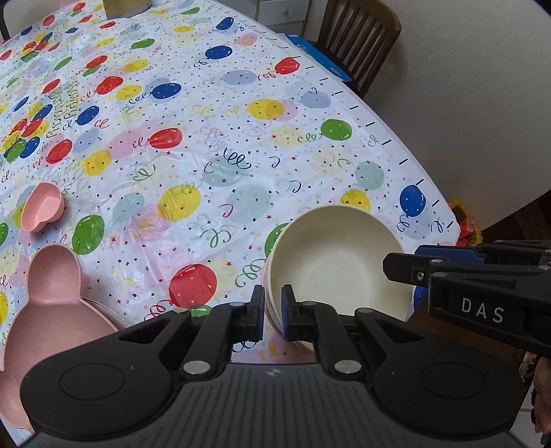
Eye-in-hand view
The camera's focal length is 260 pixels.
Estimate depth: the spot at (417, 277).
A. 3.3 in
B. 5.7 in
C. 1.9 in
B
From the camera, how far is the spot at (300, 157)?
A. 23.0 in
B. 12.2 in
B
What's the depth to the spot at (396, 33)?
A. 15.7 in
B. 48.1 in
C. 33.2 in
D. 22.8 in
D
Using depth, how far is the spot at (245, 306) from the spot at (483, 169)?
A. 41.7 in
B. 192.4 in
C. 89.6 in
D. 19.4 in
A
